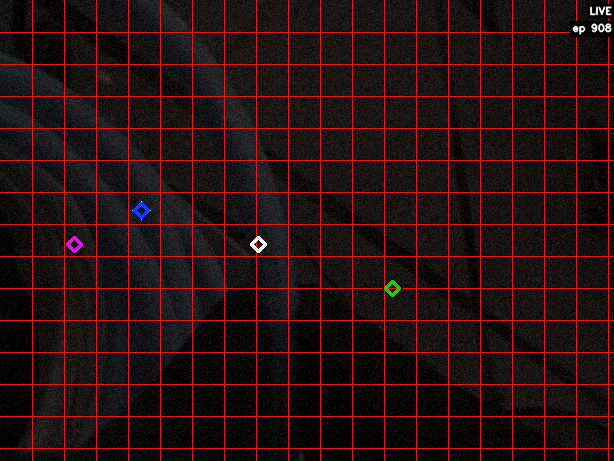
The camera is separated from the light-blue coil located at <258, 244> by 100 mm.
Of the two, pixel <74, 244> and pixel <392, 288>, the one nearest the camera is pixel <74, 244>.
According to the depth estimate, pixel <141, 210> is 126 mm from the camera.
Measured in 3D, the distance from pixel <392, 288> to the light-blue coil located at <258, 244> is 1958 mm.
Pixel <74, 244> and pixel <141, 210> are 26 mm apart.
